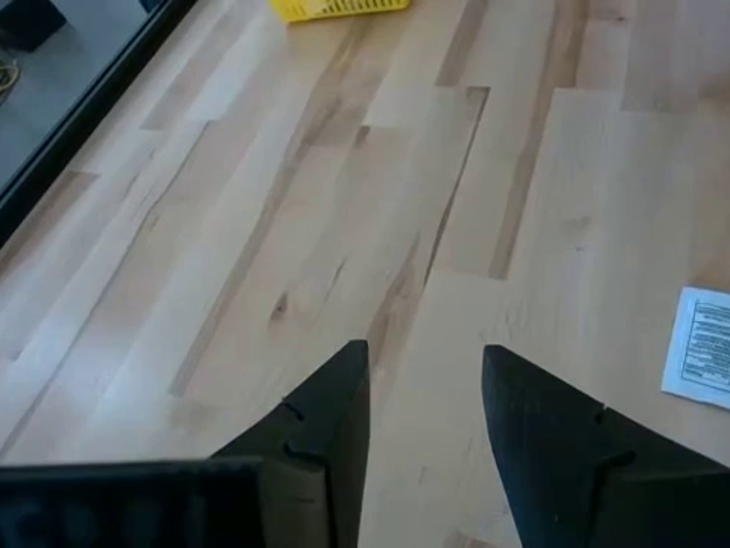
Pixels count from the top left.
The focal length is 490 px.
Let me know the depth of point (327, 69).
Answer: Somewhere near 416 millimeters.
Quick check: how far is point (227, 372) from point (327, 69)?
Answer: ~267 millimeters
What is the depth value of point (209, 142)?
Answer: The depth is 410 millimeters.
